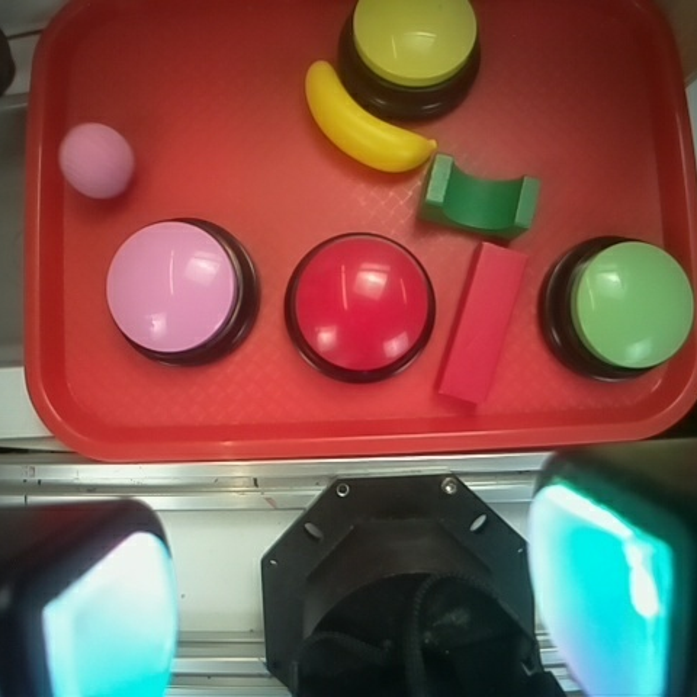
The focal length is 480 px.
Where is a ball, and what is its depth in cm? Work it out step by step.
Location: (99, 161)
Edge pixels: (68, 132), (125, 189)
Apparent span = sqrt((125 - 68)**2 + (189 - 132)**2) = 81 px
True span ~ 4.4 cm
Depth = focal length * true span / apparent span = 480 * 4.4 / 81 = 26.1 cm
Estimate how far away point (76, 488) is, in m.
0.295
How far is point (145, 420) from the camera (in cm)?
29.2
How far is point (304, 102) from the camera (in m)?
0.295
